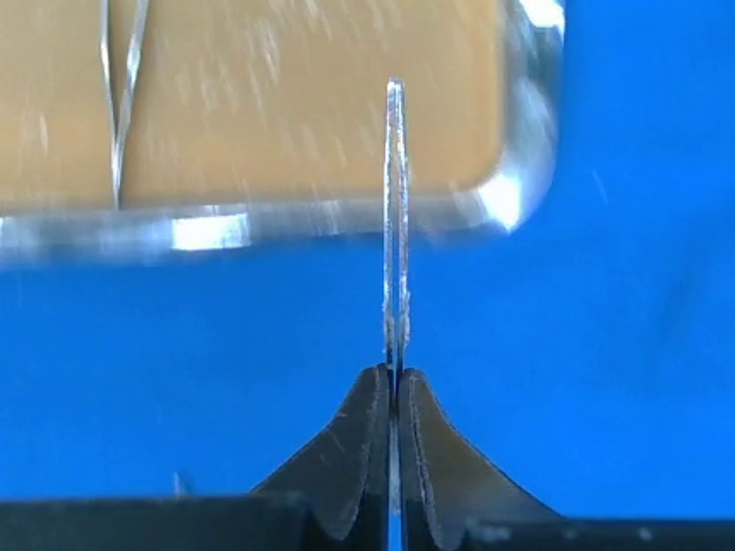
Out of pixel (324,12) and pixel (507,334), the one further from the camera is pixel (507,334).
Out of the tray at (533,141) and pixel (463,507), the one further from the camera is the tray at (533,141).
The direct distance between pixel (507,334) and the blue cloth at (730,226) works out to 3.9in.
Along the camera's viewing axis, the blue cloth at (730,226) is 10.2in out.
The distance between the lens and pixel (631,389) is 11.3in.
From where the picture was taken, pixel (146,278) is about 11.1in away.
The distance between the lens and pixel (17,195) is 10.6in.
